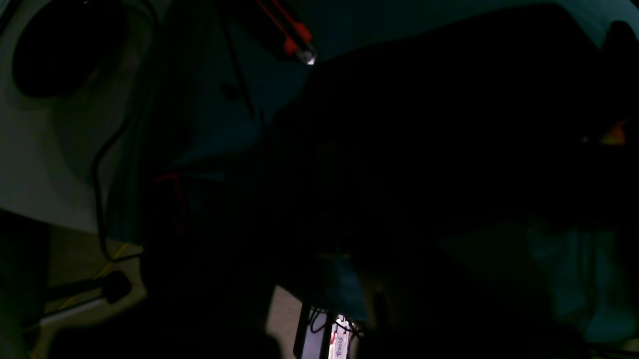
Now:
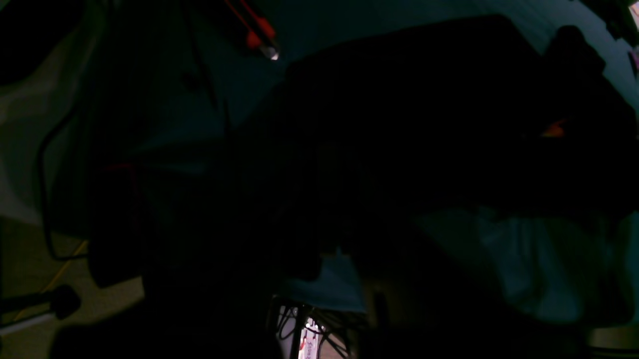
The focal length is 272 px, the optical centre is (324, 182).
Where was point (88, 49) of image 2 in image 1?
[135, 63]
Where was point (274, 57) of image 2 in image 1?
[311, 61]
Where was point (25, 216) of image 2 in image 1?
[83, 226]
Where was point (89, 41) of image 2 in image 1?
[135, 54]
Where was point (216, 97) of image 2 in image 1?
[254, 106]
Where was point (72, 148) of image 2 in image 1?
[122, 160]
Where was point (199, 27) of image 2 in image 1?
[237, 35]
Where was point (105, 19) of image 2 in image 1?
[149, 32]
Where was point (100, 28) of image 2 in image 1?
[145, 41]
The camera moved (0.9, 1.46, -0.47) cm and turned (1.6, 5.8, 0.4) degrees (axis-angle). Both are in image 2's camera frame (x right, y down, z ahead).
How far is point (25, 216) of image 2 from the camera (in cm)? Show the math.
In image 1: (83, 226)
Lens distortion: too large to triangulate
Depth ~ 17.5 cm
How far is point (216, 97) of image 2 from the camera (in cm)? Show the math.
In image 1: (254, 106)
Lens distortion: small
Corrected for the turn = (254, 106) rotated by (-1.6, -5.8, -0.4) degrees = (224, 112)
Shift in y = 112 - 97 = 15 px
Pixels from centre = 112 - 182 = -70 px
Depth = (focal length * move down - pixels from centre * move ahead) / shift = (272 * 1.46 - (-70) * (-0.47)) / 15 = (397.12 - 32.9) / 15 = 364.22 / 15 = 24.3 cm
